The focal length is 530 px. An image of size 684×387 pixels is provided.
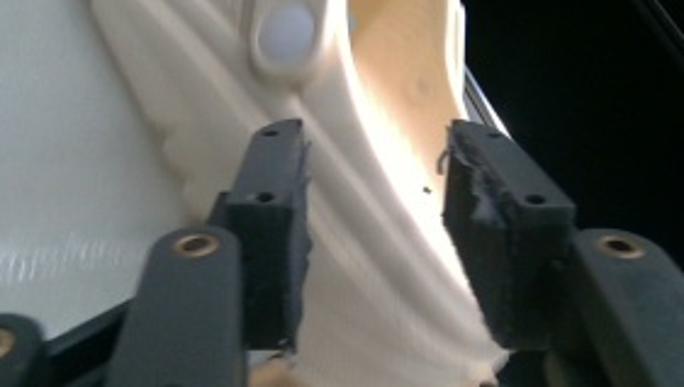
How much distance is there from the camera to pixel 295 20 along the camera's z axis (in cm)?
13.7

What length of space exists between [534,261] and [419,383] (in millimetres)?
66

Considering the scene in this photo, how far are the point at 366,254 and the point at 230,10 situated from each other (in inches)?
3.18

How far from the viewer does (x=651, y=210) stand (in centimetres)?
122.1

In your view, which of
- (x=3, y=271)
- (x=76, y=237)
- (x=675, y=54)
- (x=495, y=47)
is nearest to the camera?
(x=3, y=271)

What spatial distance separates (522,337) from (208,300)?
0.173ft

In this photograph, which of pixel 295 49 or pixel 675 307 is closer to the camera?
pixel 675 307

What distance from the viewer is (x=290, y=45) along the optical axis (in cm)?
13.7

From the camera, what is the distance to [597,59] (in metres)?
1.220

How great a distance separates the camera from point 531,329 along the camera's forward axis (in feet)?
0.288

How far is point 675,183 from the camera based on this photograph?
1.184m

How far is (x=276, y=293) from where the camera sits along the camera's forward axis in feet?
0.284

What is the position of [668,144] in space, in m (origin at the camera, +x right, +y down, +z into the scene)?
(0.735, -0.110, 1.179)

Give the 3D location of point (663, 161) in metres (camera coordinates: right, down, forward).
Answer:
(0.730, -0.072, 1.190)

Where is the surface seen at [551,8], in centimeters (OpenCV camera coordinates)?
(50.1, -44.3, 124.3)

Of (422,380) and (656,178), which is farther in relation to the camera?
(656,178)

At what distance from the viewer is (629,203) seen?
48.93 inches

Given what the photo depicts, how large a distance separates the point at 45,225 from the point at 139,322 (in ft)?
0.992

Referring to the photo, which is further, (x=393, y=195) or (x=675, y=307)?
(x=393, y=195)

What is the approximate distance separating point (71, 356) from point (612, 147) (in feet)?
4.452

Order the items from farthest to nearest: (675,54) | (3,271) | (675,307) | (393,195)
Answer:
(675,54) > (3,271) > (393,195) > (675,307)

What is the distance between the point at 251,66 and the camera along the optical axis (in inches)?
5.66

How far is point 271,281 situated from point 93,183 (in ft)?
0.973
